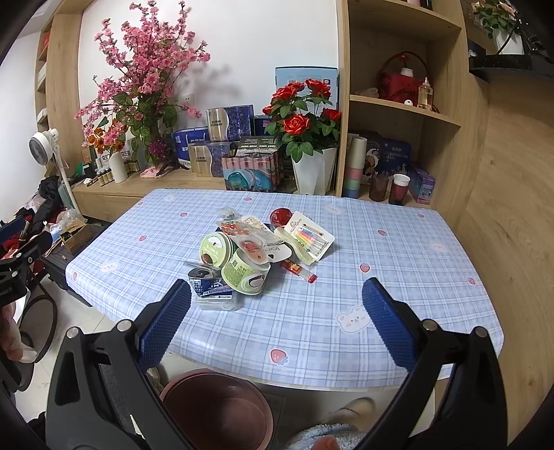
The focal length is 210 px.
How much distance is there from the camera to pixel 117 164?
1.025m

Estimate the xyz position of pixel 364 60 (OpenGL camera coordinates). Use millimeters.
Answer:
(375, 699, -665)

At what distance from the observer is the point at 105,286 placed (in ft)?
1.263

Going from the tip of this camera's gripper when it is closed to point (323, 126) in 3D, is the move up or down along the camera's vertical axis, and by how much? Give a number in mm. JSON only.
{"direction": "up", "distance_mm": 336}

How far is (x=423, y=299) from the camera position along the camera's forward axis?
356 millimetres

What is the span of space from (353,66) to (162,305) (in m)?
1.018

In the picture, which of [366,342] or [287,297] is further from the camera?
[287,297]

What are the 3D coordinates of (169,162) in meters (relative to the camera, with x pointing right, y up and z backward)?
(-0.617, 0.343, -1.078)

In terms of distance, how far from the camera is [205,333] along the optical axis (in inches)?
12.76

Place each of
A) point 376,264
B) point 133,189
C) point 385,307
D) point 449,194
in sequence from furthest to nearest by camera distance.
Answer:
point 133,189 → point 449,194 → point 376,264 → point 385,307

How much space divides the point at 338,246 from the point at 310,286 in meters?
0.146

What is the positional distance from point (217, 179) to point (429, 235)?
0.893 m

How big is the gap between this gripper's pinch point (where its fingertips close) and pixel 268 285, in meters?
0.306

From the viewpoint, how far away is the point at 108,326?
0.750 meters

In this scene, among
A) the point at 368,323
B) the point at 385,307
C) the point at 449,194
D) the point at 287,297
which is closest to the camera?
the point at 385,307

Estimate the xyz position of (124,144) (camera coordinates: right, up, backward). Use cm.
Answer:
(-96.7, 49.2, -102.5)

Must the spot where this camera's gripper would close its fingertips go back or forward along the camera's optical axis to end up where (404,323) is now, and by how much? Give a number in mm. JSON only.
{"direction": "back", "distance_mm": 61}

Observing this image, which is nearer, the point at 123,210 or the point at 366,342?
the point at 366,342

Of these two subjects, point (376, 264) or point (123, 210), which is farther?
point (123, 210)

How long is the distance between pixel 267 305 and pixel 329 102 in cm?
60.2

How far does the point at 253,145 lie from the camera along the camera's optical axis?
85.6 centimetres

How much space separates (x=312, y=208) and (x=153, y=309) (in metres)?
0.621

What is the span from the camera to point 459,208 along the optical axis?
597 mm

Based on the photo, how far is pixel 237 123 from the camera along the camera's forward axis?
0.853 m

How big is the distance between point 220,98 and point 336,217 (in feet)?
2.831

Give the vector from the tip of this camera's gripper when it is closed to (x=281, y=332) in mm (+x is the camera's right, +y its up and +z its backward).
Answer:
(6, -152, -201)

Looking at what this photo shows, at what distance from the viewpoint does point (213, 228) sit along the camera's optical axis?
23.13 inches
